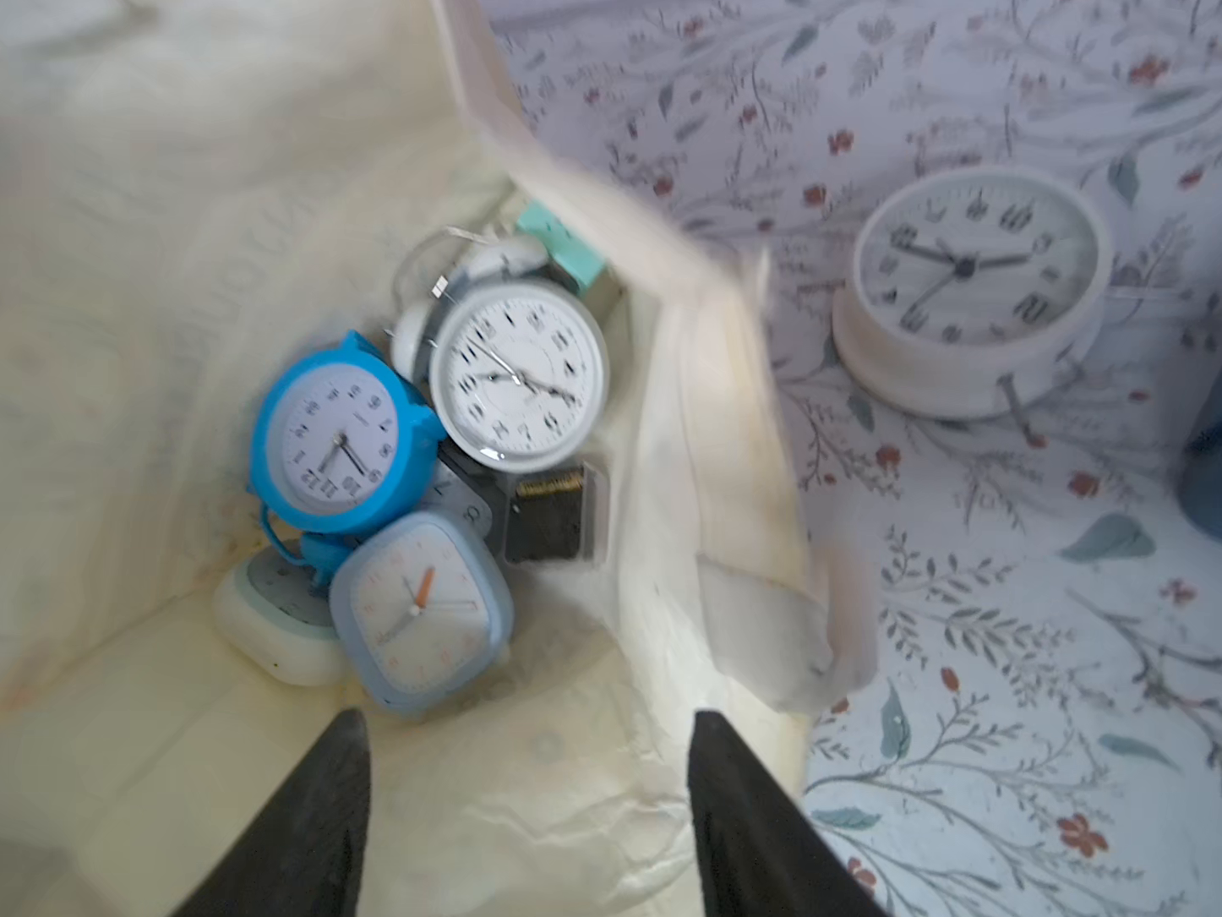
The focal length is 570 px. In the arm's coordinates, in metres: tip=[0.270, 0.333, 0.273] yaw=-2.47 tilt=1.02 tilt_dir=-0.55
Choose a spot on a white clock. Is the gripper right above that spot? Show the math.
White clock: pixel (518, 379)
Where the gripper would land: (761, 737)
Error right in the picture ≈ -0.055 m
Error up in the picture ≈ 0.128 m
Picture right, in the arm's axes = (cos(yaw), sin(yaw)) = (cos(-2.47), sin(-2.47)) = (-0.783, -0.622)
Picture up, in the arm's axes = (-sin(yaw), cos(yaw)) = (0.622, -0.783)
Move = error right × picture right + error up × picture up = -0.055 × (-0.783, -0.622) + 0.128 × (0.622, -0.783) = (0.123, -0.066) m
Target = tip + move = (0.270, 0.333) + (0.123, -0.066) = (0.393, 0.267) m
Distance to move = √(0.123² + (-0.066)²) = 0.140 m
Lined up (within 0.02 m)? 0.140 ≥ 0.02, so no
